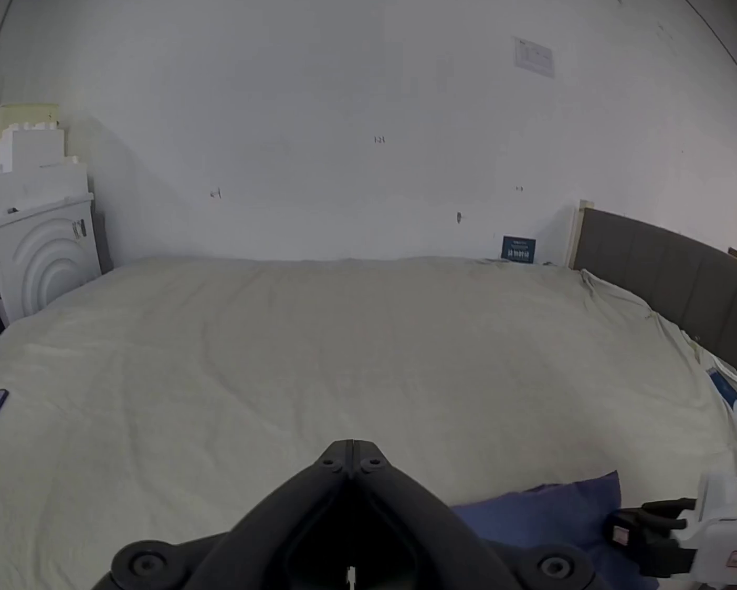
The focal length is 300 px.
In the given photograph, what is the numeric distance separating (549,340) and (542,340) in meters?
0.02

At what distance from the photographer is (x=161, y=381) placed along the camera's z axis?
379 millimetres

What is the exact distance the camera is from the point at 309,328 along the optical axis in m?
0.57

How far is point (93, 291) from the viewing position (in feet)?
2.24

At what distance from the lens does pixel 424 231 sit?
117.4 cm

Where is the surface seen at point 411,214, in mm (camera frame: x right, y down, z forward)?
(170, -320, 1145)

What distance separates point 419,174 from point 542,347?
31.78 inches

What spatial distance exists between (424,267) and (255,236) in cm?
66.8

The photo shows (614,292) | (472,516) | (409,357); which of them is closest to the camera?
(472,516)

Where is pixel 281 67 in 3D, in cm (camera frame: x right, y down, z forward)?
(-31.6, -87.5, 89.4)

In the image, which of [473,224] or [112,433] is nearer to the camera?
[112,433]

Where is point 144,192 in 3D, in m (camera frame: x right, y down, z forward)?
(-0.961, -0.466, 1.005)

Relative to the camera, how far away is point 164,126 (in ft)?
3.01

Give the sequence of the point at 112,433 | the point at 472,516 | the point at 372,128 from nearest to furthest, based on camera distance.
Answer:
1. the point at 472,516
2. the point at 112,433
3. the point at 372,128

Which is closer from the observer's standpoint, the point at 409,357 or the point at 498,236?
the point at 409,357

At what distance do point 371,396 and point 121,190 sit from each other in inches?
55.29

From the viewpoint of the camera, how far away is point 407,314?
65.4 cm

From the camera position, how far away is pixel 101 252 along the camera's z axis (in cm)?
105.0

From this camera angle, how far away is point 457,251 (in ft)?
3.97

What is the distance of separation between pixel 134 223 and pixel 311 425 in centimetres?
130.5

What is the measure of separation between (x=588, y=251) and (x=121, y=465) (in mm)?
1534

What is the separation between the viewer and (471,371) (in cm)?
46.7

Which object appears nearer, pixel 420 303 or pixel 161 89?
pixel 420 303
